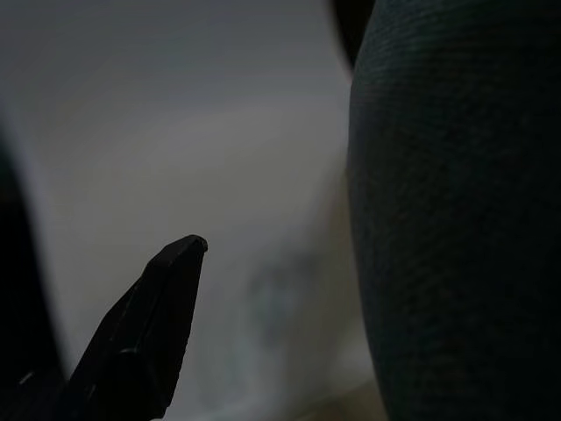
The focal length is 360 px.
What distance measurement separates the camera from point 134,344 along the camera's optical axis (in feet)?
0.231

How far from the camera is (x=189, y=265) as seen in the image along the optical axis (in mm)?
100

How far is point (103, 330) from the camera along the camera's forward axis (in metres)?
0.074

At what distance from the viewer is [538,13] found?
64 mm

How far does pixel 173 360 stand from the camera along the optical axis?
3.29 inches

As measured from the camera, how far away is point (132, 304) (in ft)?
0.258

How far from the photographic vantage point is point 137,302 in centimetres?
7.9

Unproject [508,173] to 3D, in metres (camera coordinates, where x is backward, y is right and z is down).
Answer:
(-0.063, 0.040, -0.006)

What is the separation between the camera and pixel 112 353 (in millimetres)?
69

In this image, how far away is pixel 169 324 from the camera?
0.083m
